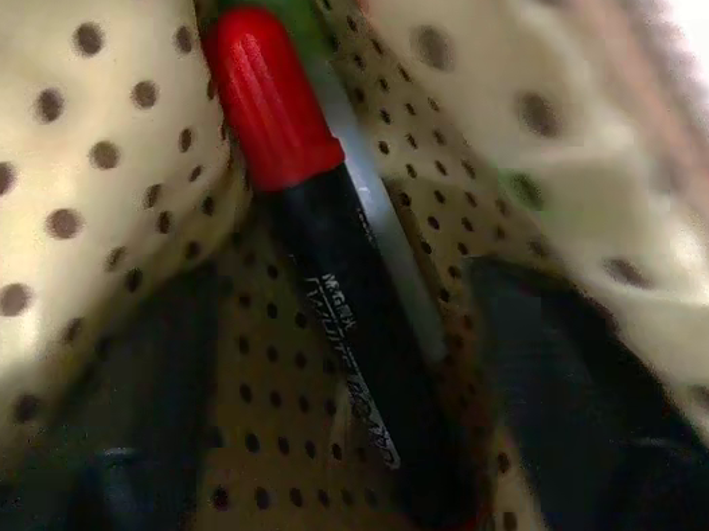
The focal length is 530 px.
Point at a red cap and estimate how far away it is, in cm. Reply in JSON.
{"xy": [273, 112], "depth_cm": 10.5}
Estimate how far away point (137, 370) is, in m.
0.067
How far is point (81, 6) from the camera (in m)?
0.067
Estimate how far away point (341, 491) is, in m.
0.126
